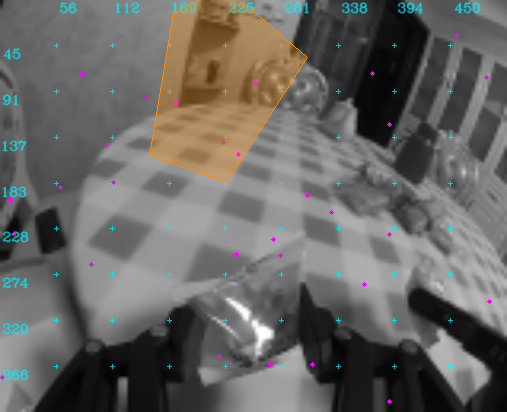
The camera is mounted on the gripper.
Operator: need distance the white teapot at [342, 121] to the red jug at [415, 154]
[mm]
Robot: Roughly 279 mm
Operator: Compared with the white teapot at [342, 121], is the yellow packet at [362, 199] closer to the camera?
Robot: Yes
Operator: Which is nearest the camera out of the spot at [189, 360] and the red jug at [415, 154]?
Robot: The spot at [189, 360]
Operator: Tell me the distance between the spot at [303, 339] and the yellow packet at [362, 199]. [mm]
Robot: Roughly 316 mm
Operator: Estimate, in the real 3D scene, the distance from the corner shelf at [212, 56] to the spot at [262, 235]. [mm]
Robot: Roughly 1224 mm
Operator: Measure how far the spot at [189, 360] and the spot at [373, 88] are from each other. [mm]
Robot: Roughly 2668 mm
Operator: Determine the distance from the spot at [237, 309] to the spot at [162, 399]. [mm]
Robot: Roughly 54 mm
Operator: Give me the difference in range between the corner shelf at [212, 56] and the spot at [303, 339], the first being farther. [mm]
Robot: Roughly 1000 mm
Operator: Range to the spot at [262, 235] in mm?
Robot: Roughly 255 mm
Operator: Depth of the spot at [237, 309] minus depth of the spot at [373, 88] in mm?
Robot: Roughly -1903 mm
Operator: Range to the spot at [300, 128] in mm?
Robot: Roughly 749 mm
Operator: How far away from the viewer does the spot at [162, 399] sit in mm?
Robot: Roughly 42 mm
